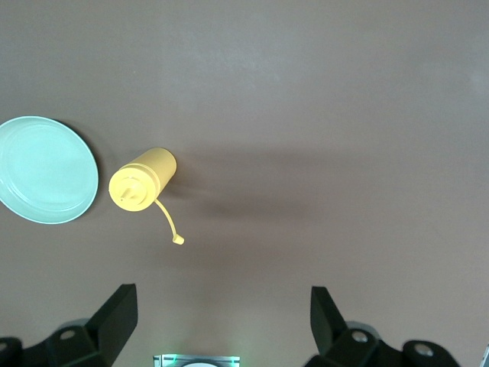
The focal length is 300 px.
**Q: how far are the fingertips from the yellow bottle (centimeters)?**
26.0 cm

